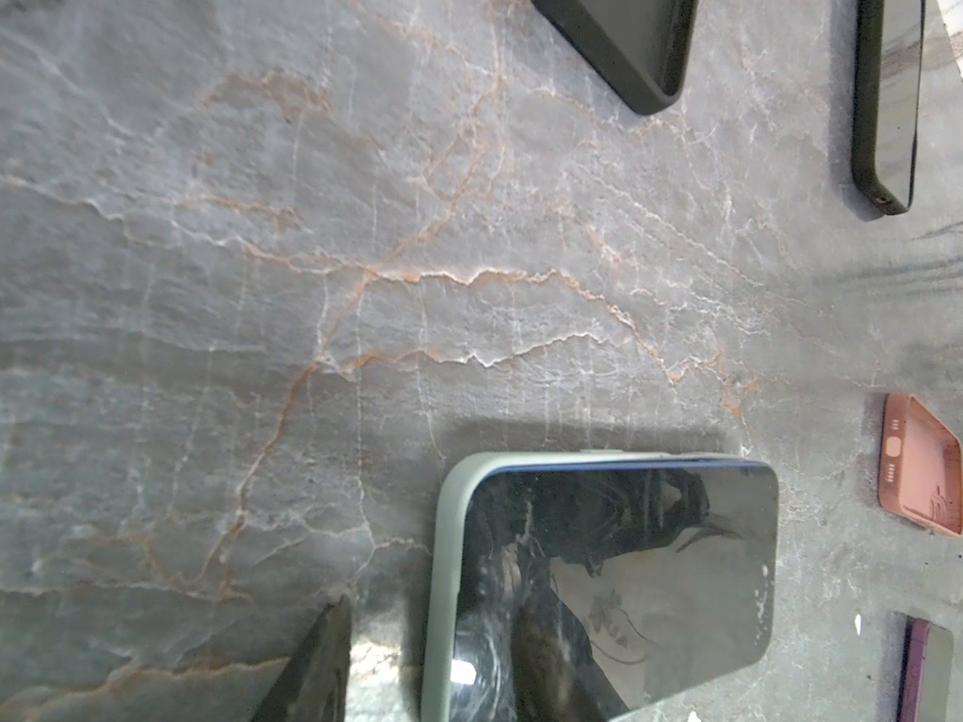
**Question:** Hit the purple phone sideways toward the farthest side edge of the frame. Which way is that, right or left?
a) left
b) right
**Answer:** a)

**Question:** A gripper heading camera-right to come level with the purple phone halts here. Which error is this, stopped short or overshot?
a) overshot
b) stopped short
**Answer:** b)

